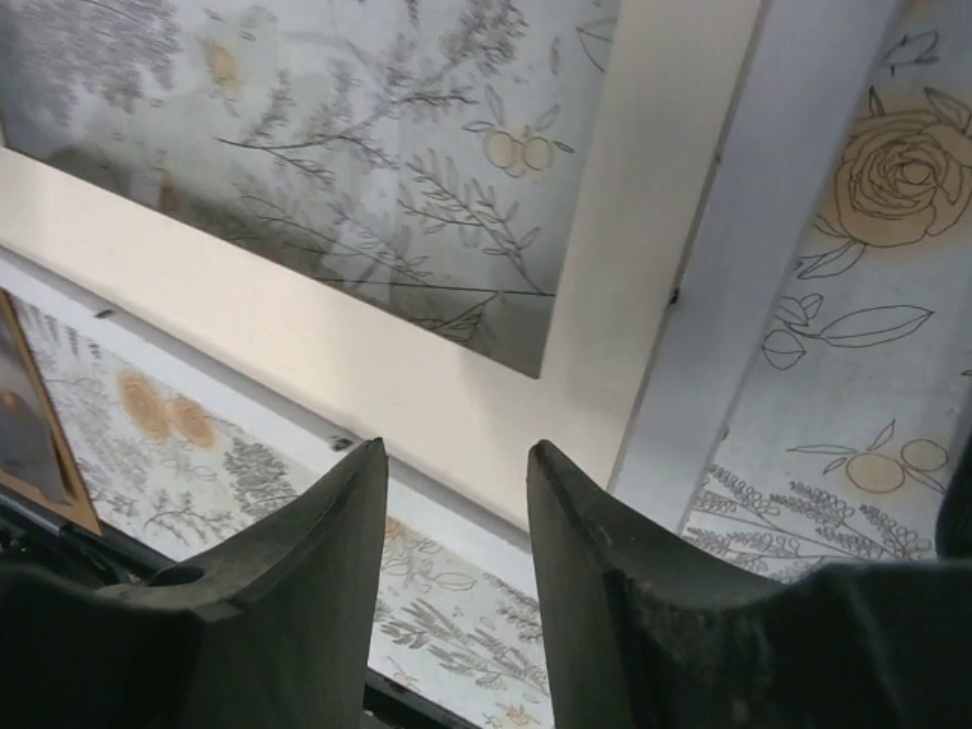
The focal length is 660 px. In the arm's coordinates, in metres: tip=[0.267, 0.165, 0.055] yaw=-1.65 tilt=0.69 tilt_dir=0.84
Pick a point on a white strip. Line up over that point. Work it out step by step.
White strip: pixel (820, 38)
Going straight down, the gripper lands at: (527, 390)
Error right in the picture ≈ 0.053 m
Error up in the picture ≈ 0.084 m
Picture right, in the arm's axes = (cos(yaw), sin(yaw)) = (cos(-1.65), sin(-1.65)) = (-0.079, -0.997)
Picture up, in the arm's axes = (-sin(yaw), cos(yaw)) = (0.997, -0.079)
Move = error right × picture right + error up × picture up = 0.053 × (-0.079, -0.997) + 0.084 × (0.997, -0.079) = (0.080, -0.059) m
New position = tip + move = (0.267, 0.165) + (0.080, -0.059) = (0.347, 0.106) m
Distance to move = √(0.080² + (-0.059)²) = 0.099 m
Lined up before the move (within 0.02 m)? 0.099 ≥ 0.02, so no
